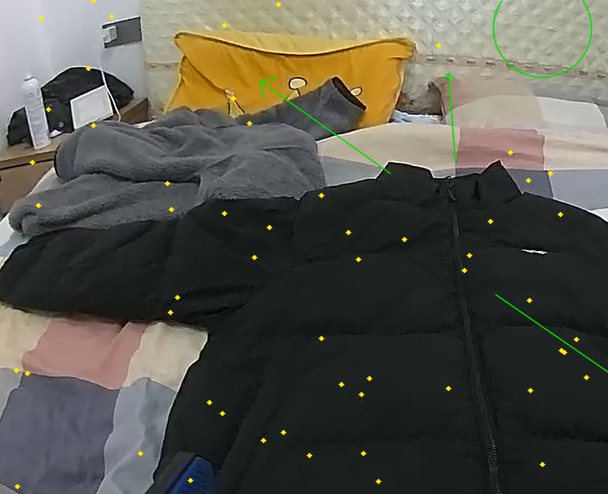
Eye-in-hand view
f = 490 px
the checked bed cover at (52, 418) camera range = 475 mm
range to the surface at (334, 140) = 955 mm
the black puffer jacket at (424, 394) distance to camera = 383 mm
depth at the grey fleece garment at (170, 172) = 832 mm
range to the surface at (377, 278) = 575 mm
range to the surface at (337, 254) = 634 mm
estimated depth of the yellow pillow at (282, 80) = 1218 mm
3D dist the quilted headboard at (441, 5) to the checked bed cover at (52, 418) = 1273 mm
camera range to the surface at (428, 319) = 498 mm
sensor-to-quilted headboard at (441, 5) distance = 1184 mm
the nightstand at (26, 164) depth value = 1270 mm
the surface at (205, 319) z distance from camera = 572 mm
